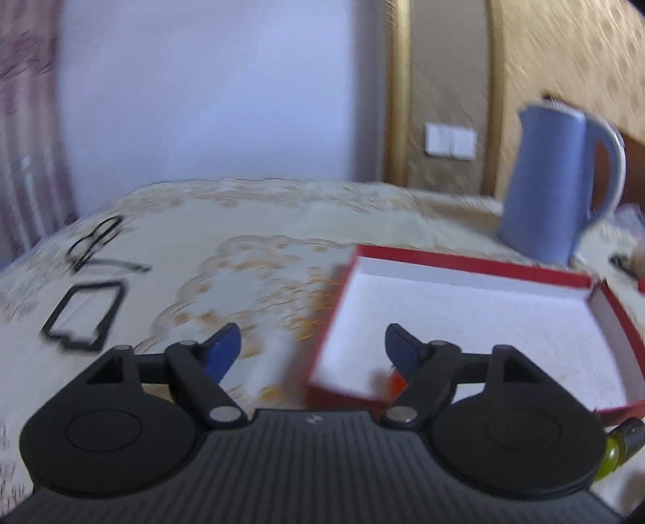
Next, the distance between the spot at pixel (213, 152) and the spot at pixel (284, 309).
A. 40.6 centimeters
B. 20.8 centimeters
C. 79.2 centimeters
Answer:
C
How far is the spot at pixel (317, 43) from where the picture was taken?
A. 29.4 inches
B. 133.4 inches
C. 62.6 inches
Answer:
A
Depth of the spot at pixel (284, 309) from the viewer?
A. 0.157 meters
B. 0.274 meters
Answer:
B
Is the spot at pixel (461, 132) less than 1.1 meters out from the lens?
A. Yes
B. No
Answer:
A
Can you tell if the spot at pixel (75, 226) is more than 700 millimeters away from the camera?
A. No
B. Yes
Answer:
A
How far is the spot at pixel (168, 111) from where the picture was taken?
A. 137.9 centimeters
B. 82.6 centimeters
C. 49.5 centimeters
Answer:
B
